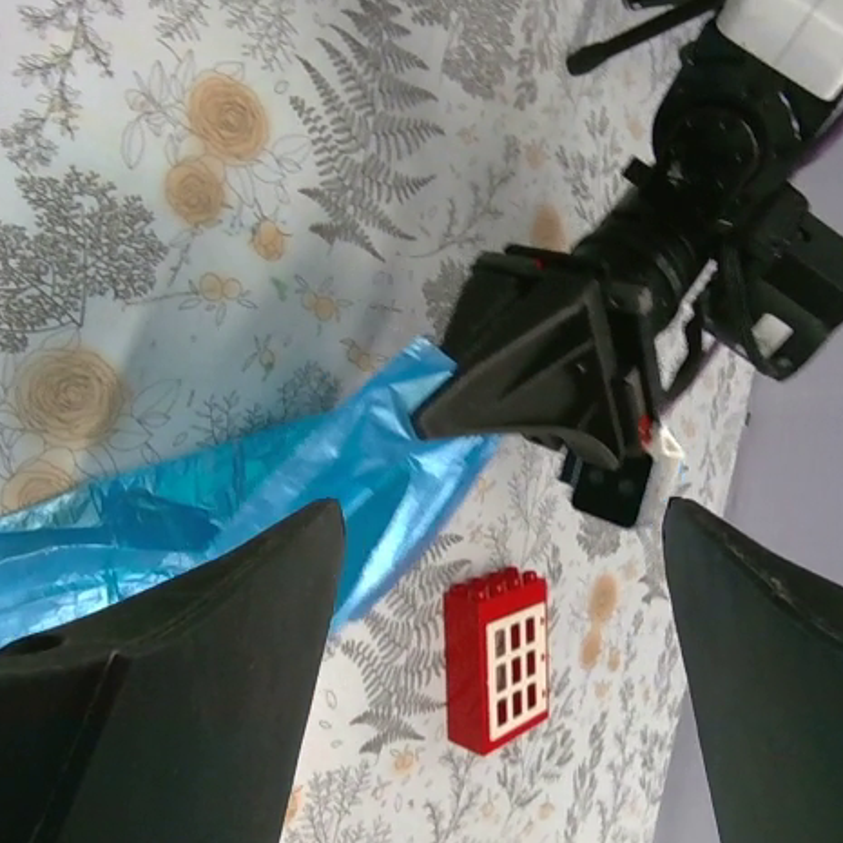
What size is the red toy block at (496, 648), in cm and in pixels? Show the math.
True size ≈ 10.4 cm
Endpoints: (494, 574), (499, 746)
Apparent size = √((499 - 494)² + (746 - 574)²) = 172 px
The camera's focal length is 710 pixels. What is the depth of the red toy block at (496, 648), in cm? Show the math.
Distance = focal length × true size / apparent size = 710 × 10.4 / 172 = 42.9 cm
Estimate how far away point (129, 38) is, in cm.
29.8
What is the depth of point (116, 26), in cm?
29.5
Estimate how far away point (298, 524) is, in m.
0.126
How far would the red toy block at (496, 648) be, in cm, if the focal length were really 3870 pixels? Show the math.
Distance = focal length × true size / apparent size = 3870 × 10.4 / 172 = 234.0 cm
